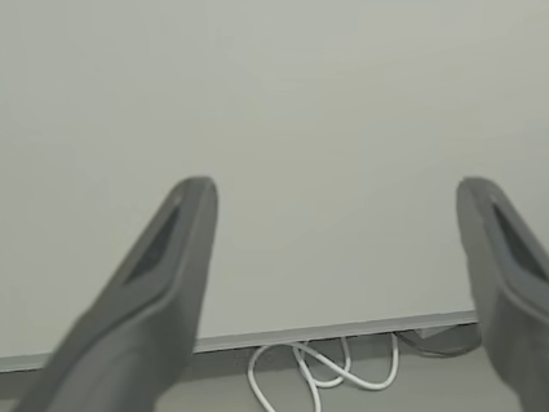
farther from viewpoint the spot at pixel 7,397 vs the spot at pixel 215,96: The spot at pixel 7,397
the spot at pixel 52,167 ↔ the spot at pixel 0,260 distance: 12.8 centimeters
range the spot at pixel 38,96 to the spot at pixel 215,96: 17.1 centimeters
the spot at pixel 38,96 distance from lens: 64.6 centimeters
